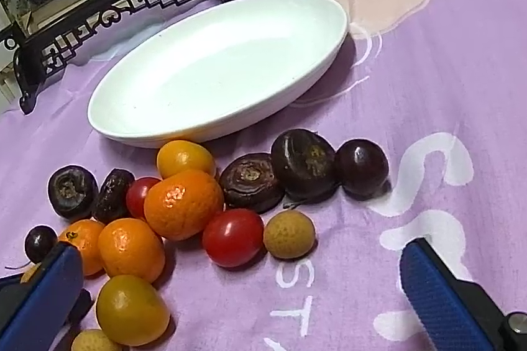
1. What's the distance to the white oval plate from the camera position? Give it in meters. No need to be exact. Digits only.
0.38
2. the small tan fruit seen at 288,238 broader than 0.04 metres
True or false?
False.
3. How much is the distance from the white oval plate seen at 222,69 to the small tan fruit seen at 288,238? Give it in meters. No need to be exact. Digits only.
0.23
